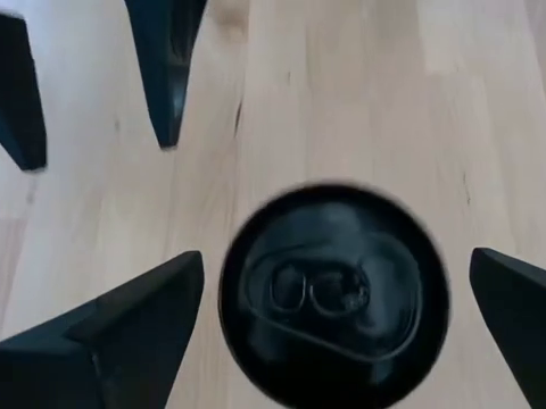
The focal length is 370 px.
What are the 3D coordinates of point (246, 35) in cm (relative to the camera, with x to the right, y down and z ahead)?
(-2.0, -13.2, 29.2)

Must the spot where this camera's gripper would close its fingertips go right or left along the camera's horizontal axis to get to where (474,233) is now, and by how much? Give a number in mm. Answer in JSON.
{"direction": "right", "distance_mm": 114}

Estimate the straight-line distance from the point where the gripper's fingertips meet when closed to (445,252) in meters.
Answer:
0.155

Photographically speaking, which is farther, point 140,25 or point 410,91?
point 410,91

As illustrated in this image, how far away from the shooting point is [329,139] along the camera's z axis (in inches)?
10.27

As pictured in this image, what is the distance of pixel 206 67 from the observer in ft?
0.937

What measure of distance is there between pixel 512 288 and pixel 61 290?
247mm

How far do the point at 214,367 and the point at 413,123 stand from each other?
210mm

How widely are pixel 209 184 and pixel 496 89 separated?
22.4cm

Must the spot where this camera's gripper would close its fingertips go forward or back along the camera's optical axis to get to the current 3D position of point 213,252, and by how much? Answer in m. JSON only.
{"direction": "forward", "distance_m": 0.134}

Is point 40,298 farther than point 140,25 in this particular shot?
Yes

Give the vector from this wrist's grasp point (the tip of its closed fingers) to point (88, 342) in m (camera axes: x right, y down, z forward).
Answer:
(-0.049, 0.004, -0.046)

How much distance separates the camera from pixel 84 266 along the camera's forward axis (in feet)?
0.802

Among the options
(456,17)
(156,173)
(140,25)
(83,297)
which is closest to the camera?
(140,25)

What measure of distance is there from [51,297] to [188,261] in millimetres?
189

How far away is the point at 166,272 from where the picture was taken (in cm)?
9.0

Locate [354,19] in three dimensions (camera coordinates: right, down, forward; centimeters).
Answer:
(6.6, -14.8, 29.2)

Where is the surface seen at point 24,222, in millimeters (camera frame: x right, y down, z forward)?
(-163, 12, 256)

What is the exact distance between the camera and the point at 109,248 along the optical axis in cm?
24.7

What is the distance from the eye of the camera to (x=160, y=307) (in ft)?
0.269

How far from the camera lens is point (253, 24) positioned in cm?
29.5

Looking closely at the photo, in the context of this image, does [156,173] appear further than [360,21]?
No

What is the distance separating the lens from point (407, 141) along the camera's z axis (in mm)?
257

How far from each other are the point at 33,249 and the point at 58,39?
0.167 metres

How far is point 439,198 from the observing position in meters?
0.243

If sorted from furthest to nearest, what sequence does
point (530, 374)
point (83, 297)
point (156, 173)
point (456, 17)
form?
1. point (456, 17)
2. point (156, 173)
3. point (83, 297)
4. point (530, 374)

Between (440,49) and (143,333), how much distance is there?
0.296 meters
